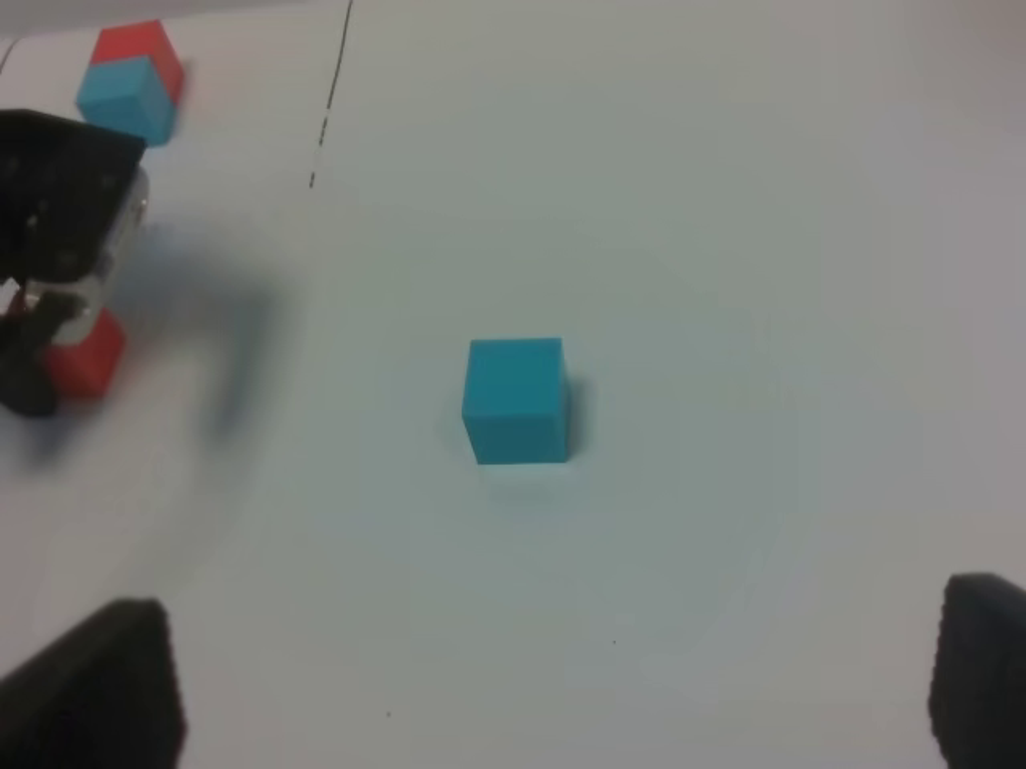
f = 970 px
**Question:** Trimming the image from the bottom edge upward, which of the red block at pixel column 145, row 39 or the cyan block at pixel column 515, row 391 stays visible longer?
a: the cyan block
b: the red block
**Answer:** b

**Question:** With x increasing rightward, is the step dx from the red block at pixel column 145, row 39 to the image centre positive?
a: no
b: yes
**Answer:** b

**Question:** Would a hand coming straight in from the right edge of the frame pass the red block at pixel column 145, row 39's horizontal position before reaching the cyan block at pixel column 515, row 391's?
a: yes
b: no
**Answer:** b

